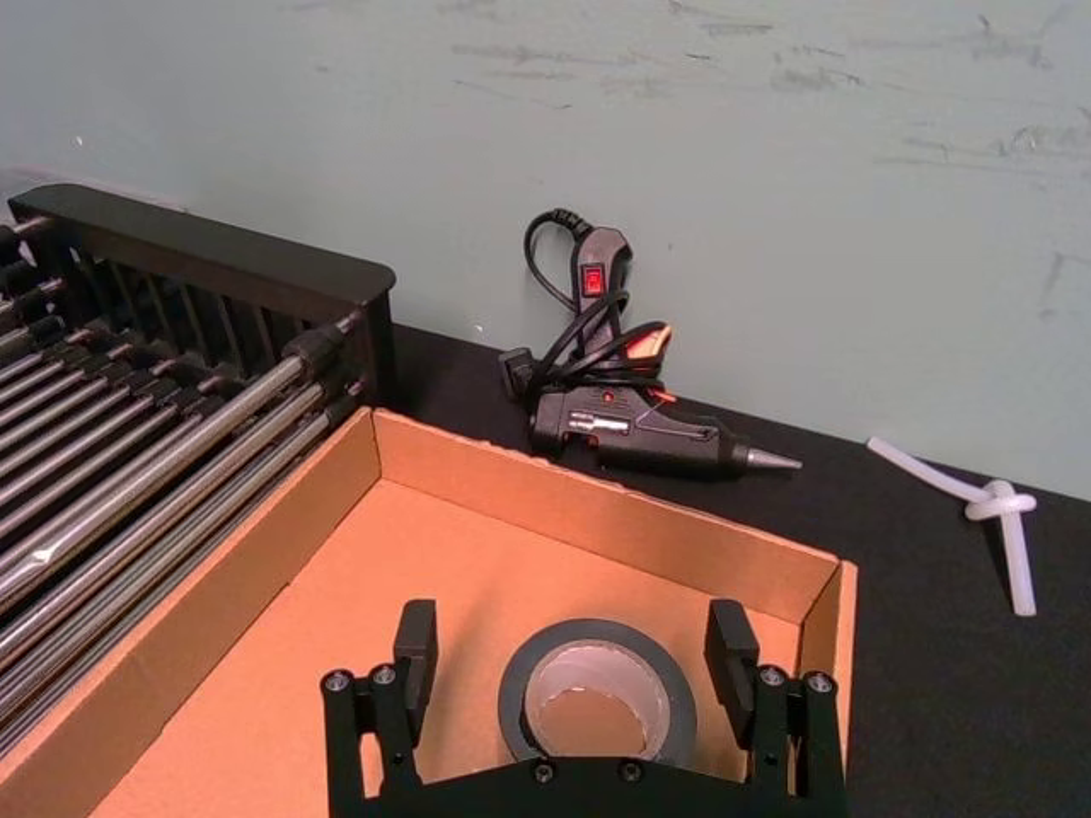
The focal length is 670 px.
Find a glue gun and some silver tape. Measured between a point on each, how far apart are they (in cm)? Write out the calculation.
Glue gun: at (631, 418), depth ~ 30.7 cm
Silver tape: at (597, 691), depth ~ 23.0 cm
Offset in the image plane ~ 9.6 cm
Depth offset = 30.7 - 23.0 = 7.7 cm
Straight-line distance = sqrt(offset in the image plane**2 + depth offset**2) = sqrt(9.6**2 + 7.7**2) = 12.3 cm
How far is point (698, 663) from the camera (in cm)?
24.1
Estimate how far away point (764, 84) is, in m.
0.262
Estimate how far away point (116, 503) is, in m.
0.190
